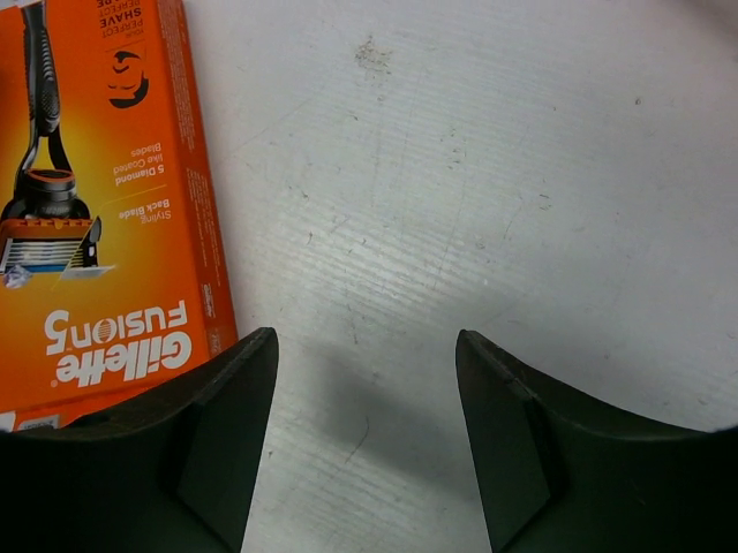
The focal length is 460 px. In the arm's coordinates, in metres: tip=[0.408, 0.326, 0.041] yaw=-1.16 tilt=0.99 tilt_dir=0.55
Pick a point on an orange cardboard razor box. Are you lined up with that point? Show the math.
Orange cardboard razor box: pixel (117, 305)
Spot straight below the gripper: (375, 330)
Offset right in the picture ≈ -0.098 m
Offset up in the picture ≈ 0.009 m
Picture right, in the arm's axes = (cos(yaw), sin(yaw)) = (cos(-1.16), sin(-1.16)) = (0.399, -0.917)
Picture up, in the arm's axes = (-sin(yaw), cos(yaw)) = (0.917, 0.399)
Move = offset right * picture right + offset up * picture up = -0.098 * (0.399, -0.917) + 0.009 * (0.917, 0.399) = (-0.031, 0.093) m
Goal = tip + move = (0.408, 0.326) + (-0.031, 0.093) = (0.377, 0.419) m
Length of the move = sqrt((-0.031)^2 + 0.093^2) = 0.098 m
Lined up (within 0.02 m)? 0.098 >= 0.02, so no
